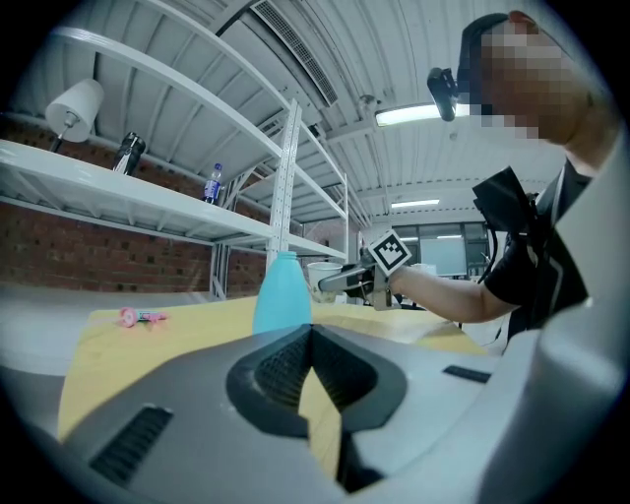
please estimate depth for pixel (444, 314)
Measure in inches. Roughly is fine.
Pixel (444, 314) sits about 9 inches away.

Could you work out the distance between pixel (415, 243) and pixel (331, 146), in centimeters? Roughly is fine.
Around 427 centimeters, point to point.

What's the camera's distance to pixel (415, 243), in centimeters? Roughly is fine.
Roughly 454 centimeters from the viewpoint.

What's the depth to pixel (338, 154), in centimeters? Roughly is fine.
235 centimeters from the camera.

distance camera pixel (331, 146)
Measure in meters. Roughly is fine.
Depth: 2.17 meters.

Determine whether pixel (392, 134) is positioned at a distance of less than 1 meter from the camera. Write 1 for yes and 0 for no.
0

